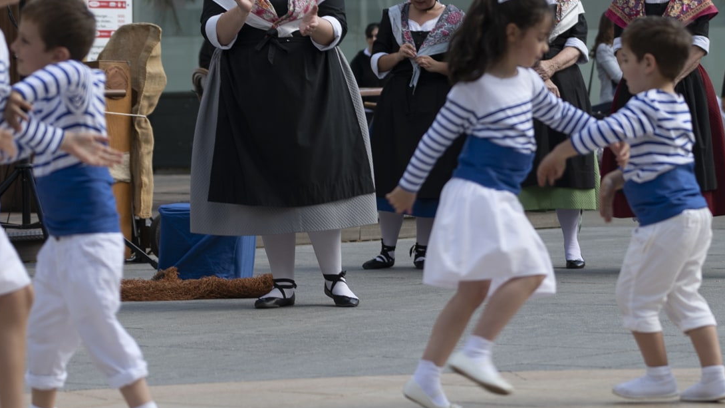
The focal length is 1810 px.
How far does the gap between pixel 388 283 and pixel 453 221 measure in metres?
4.53

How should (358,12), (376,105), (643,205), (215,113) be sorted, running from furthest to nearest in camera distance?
(358,12) > (376,105) > (215,113) > (643,205)

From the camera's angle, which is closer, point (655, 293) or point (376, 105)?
point (655, 293)

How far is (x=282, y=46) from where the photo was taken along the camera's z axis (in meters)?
8.27

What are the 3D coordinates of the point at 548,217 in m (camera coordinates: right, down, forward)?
(1.54, 0.12, 14.98)

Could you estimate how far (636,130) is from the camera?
17.8ft

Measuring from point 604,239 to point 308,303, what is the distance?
4.65 meters

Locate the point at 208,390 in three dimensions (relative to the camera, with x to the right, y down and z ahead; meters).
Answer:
(-0.50, 0.60, 5.89)

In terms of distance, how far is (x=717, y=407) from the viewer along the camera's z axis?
5333 millimetres

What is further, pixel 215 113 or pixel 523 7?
pixel 215 113

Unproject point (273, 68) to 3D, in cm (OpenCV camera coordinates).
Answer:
(-41, -62, 826)

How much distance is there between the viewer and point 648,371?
545 centimetres

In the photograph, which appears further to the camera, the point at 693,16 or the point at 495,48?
the point at 693,16

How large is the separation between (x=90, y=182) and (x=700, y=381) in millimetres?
1979

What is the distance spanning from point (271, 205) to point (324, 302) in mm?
749

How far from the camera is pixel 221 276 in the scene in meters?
9.53

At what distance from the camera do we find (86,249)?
4.76m

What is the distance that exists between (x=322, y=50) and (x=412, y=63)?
217cm

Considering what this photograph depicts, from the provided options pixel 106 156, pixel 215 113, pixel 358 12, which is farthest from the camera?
pixel 358 12

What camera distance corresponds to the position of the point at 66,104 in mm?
4845

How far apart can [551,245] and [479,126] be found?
706 centimetres

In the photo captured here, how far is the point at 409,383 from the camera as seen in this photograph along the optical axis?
17.1ft

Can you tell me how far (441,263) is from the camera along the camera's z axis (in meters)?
5.24
